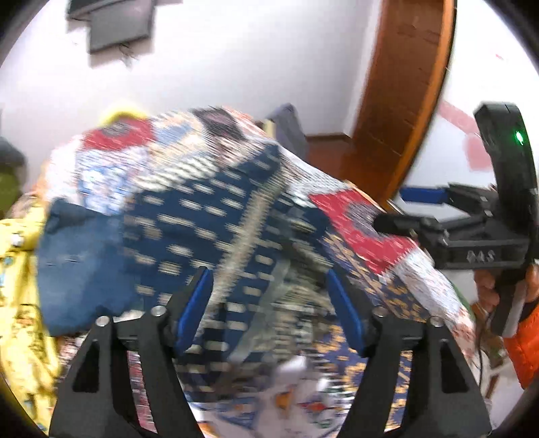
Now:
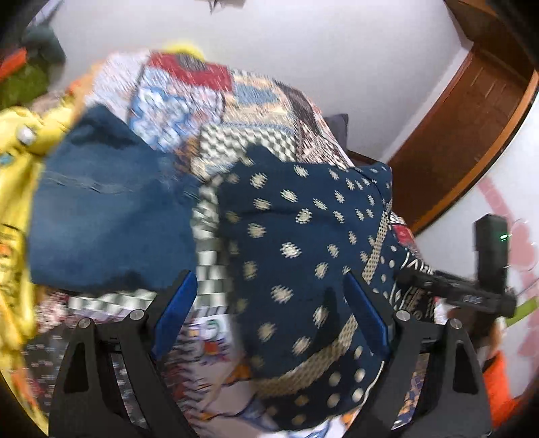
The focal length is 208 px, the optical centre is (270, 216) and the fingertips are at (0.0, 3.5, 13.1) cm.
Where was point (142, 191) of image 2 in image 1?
[101, 250]
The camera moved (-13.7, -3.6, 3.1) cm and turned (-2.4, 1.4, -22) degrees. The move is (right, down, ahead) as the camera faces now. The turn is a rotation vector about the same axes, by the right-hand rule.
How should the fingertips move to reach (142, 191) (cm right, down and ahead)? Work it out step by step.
Same point in image 1: (101, 250)
Lens distortion: too large to triangulate
Depth by eye ~ 24.3 cm
Right of the camera ~ -17.5 cm
Down from the camera ~ -3.5 cm
From the fingertips = (right, down, depth) - fingertips = (-17.5, -3.5, 24.3) - (0.0, 3.5, 13.1) = (-17.5, -7.0, 11.2) cm
Between the fingers? no
